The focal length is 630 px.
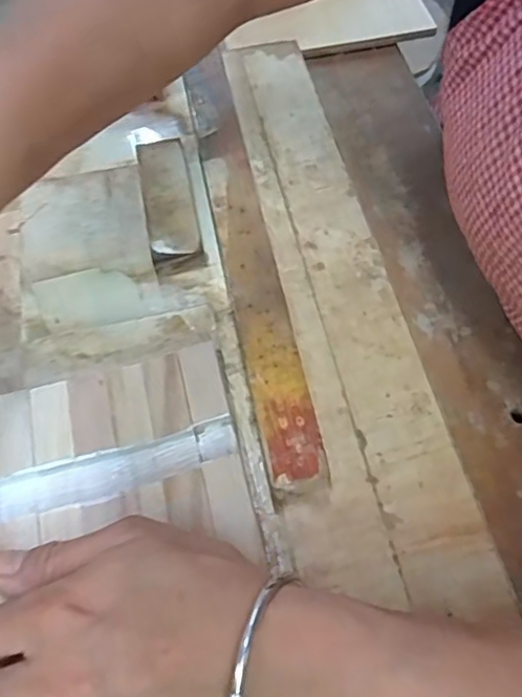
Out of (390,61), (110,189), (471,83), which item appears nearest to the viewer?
(471,83)

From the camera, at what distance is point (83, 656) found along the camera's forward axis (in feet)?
0.74

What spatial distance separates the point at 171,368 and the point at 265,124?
0.21m

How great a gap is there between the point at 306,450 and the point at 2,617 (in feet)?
0.46

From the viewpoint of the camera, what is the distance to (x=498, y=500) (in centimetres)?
33.7

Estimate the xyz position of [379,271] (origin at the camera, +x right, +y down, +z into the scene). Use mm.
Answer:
(71, -46, 370)

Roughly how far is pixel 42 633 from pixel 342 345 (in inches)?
7.70

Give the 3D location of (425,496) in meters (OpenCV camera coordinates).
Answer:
(0.080, 0.071, 0.315)

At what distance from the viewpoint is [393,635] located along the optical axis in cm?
21.6

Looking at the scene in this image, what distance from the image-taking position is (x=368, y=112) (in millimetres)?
459

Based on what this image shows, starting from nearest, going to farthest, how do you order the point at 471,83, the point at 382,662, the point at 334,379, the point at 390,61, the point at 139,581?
the point at 382,662, the point at 139,581, the point at 471,83, the point at 334,379, the point at 390,61

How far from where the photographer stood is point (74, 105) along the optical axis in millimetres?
233

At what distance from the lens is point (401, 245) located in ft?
1.34

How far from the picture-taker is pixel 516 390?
361 millimetres

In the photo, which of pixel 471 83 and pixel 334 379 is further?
pixel 334 379

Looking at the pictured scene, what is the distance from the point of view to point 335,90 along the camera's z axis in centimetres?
46.8

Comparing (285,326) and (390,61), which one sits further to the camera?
(390,61)

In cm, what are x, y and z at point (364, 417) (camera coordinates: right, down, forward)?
(5.4, 3.5, 33.3)

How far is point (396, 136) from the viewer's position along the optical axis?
45.0 centimetres

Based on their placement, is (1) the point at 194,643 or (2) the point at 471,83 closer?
(1) the point at 194,643

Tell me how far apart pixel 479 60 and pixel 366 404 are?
0.579ft

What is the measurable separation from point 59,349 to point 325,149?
0.698 ft

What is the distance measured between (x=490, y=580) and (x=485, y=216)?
0.17 m
